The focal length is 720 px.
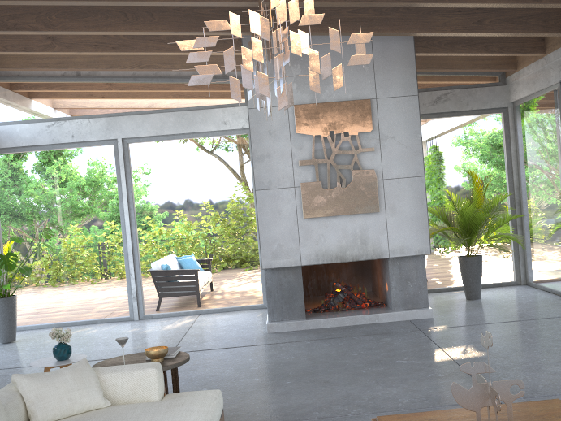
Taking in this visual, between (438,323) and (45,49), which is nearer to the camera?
(438,323)

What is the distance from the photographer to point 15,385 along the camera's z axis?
4.63 m

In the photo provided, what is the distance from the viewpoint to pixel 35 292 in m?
10.8

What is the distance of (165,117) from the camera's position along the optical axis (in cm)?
1067

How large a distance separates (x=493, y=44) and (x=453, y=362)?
4571 mm

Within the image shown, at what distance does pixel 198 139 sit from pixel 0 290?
11.3ft

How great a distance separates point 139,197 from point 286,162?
307 centimetres

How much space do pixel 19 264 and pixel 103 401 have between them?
6680 mm

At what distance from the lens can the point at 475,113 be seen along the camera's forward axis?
421 inches

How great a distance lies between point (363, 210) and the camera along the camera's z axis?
28.1 feet

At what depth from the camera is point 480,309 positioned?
8900mm

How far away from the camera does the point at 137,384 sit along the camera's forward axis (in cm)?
481

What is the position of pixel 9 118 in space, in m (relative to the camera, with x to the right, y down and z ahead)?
(-3.95, -1.34, 10.73)

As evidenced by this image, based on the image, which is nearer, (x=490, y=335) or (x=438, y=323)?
(x=490, y=335)

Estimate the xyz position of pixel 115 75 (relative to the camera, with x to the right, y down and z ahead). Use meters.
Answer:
(-2.41, -1.98, 10.73)

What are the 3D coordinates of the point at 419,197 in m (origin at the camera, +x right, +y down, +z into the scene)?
(1.67, -0.15, 8.59)

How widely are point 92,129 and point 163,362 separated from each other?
614 cm

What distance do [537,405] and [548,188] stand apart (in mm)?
6350

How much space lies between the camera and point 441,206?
10.7 metres

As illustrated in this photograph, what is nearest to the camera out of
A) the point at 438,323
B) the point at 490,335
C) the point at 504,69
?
the point at 490,335

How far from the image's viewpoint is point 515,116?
10585mm

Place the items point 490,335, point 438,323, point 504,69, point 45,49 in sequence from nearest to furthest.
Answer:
point 490,335 < point 438,323 < point 45,49 < point 504,69

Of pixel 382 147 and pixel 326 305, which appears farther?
pixel 326 305
